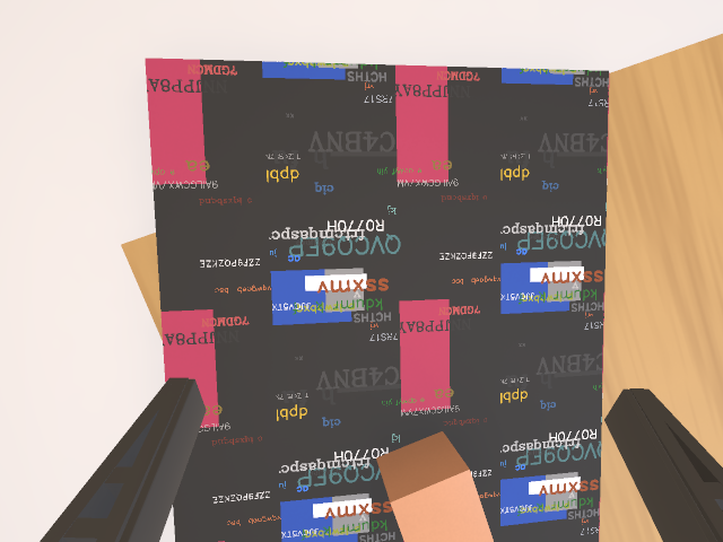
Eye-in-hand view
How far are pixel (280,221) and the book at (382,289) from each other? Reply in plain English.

It comes to 39mm.

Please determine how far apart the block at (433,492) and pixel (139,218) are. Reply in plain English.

124mm

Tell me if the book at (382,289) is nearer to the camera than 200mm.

yes

